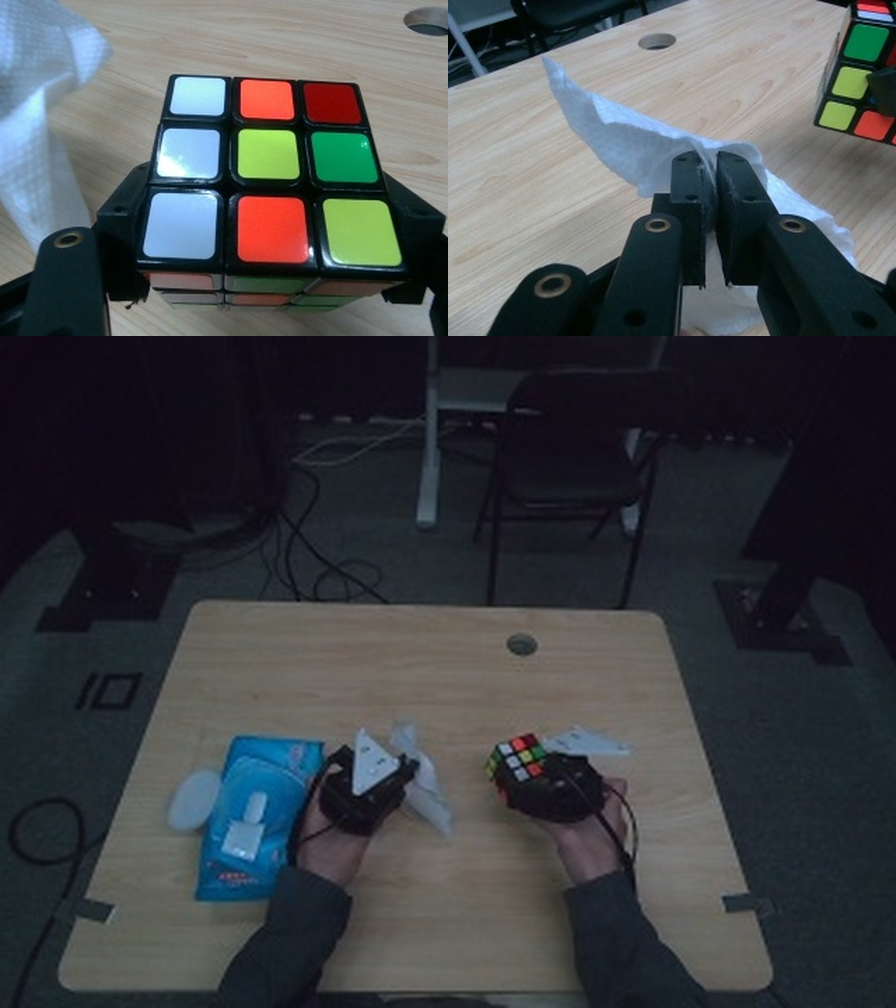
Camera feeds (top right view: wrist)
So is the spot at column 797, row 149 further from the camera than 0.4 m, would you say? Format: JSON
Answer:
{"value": false}
